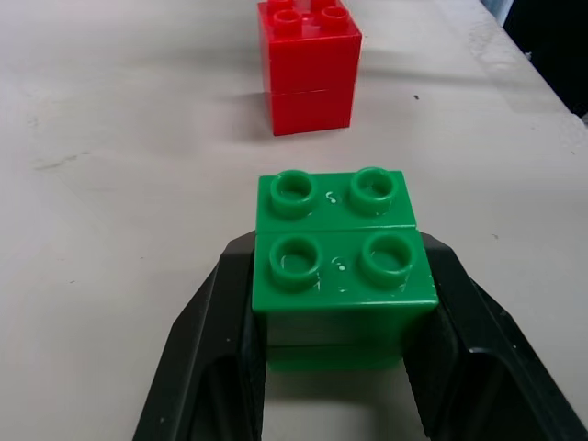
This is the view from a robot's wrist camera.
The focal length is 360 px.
Along the camera's viewing axis, point 423,124 is 0.146 metres out.
Point 79,263 lies at roughly 0.107 metres from the camera.
Subtracting the depth of point 351,329 from that of point 560,104 gives 0.086 metres.
The distance from the camera to point 312,397 is 0.081 metres.
